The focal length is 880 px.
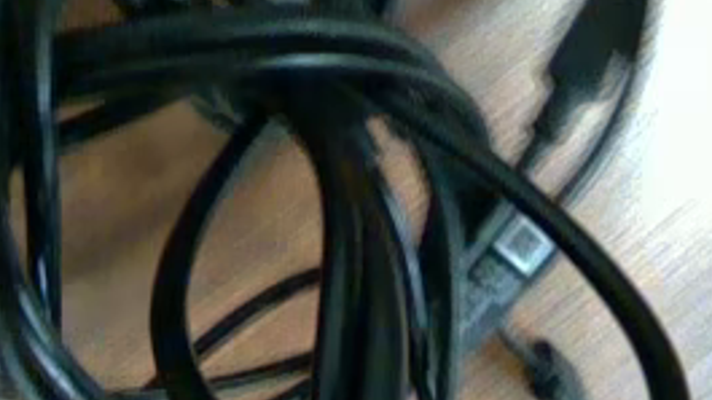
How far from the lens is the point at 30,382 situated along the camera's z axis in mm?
100

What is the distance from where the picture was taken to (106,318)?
155mm

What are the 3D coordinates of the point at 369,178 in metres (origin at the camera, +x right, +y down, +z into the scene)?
(0.002, -0.002, 0.102)

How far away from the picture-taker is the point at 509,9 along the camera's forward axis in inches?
6.41

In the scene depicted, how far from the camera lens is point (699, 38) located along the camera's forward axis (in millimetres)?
179

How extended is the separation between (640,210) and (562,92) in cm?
3.7

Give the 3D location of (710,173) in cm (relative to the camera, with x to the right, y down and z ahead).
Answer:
(7.9, -0.6, 19.2)

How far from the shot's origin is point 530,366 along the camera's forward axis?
191 mm

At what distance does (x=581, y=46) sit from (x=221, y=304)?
84mm

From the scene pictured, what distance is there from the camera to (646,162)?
18.5cm

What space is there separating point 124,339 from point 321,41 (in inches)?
2.96

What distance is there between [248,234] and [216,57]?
5.8 cm

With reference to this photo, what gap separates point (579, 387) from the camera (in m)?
0.20

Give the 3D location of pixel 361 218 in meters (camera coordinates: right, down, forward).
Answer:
(0.001, 0.002, 0.099)

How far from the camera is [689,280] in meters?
0.20

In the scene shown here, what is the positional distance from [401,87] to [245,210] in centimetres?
5.0

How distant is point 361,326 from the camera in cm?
9.2
